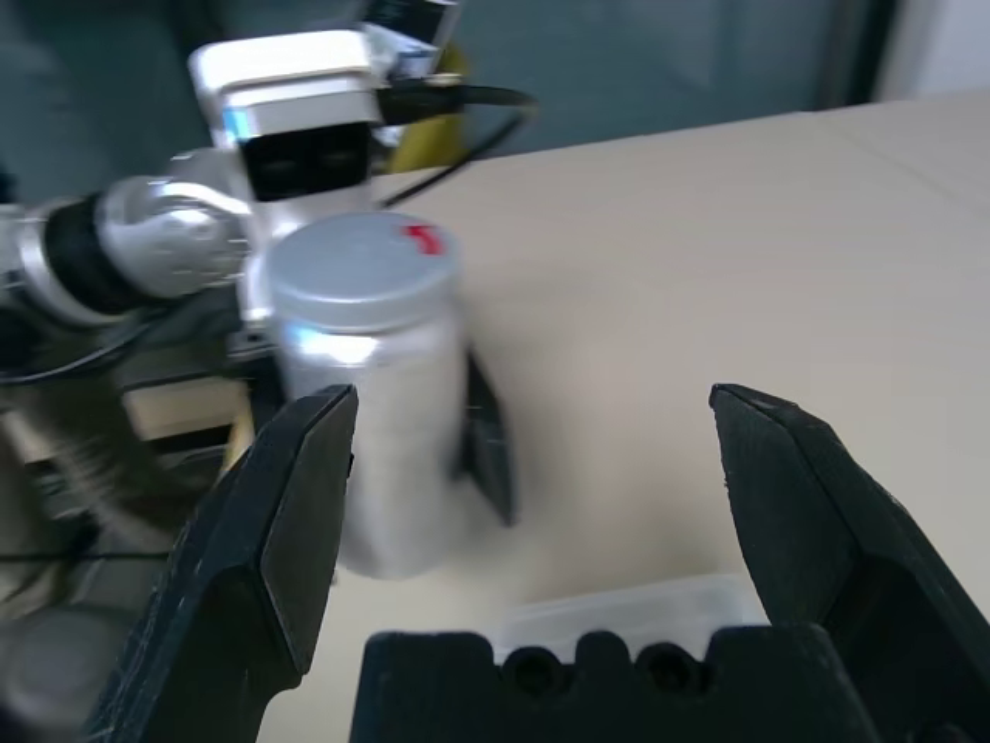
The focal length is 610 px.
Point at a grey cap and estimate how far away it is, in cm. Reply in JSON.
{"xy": [362, 271], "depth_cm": 14.4}
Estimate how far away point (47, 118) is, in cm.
93.6
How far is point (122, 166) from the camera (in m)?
0.994
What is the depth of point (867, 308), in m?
0.389
